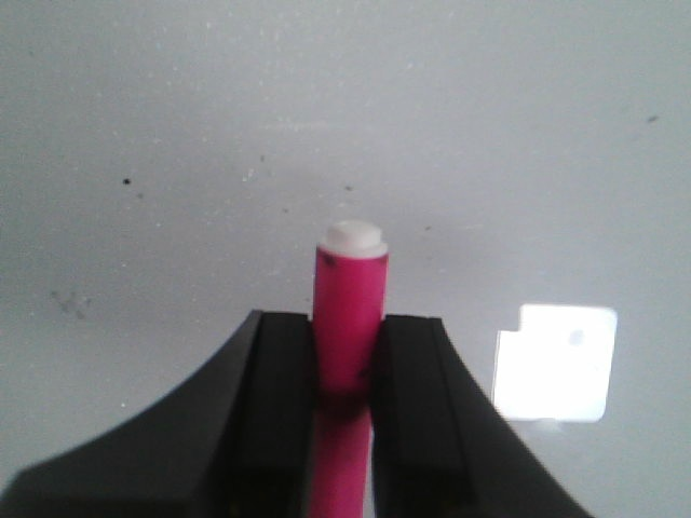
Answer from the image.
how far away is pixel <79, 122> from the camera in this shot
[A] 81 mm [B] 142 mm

B

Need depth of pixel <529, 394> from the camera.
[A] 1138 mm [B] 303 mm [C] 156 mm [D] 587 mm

C

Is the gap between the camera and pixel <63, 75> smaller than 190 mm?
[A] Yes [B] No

A

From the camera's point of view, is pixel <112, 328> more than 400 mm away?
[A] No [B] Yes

A

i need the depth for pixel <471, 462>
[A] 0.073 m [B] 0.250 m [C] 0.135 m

A

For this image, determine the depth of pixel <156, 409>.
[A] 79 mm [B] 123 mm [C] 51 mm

A

